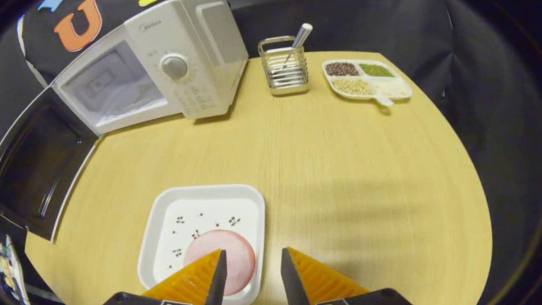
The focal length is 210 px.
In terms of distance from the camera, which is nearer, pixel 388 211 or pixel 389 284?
pixel 389 284

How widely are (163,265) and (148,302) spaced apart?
157mm

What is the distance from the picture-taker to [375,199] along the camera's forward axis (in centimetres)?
19.8

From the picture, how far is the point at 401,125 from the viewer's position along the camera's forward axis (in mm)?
260

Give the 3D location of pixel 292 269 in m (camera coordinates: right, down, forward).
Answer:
(0.016, 0.083, 0.107)

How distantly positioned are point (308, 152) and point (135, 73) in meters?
0.450

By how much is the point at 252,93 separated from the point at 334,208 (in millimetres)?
285

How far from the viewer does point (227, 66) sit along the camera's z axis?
32.9cm

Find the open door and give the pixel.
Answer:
(30, 162)

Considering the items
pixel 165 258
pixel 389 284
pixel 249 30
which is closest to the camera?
pixel 389 284

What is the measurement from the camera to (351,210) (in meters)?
0.195

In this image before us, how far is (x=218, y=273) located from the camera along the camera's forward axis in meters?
0.098

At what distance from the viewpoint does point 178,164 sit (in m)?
0.287

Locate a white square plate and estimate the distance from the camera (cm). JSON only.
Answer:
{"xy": [193, 219], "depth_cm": 21.1}

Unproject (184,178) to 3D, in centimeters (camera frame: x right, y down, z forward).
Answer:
(-12.3, 4.1, 26.5)

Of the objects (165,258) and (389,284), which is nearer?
(389,284)

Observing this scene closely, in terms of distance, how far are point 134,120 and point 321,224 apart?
429 mm

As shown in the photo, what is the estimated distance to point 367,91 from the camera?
30.6 cm

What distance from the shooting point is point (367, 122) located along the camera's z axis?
0.905ft

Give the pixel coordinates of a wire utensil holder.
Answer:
(284, 65)
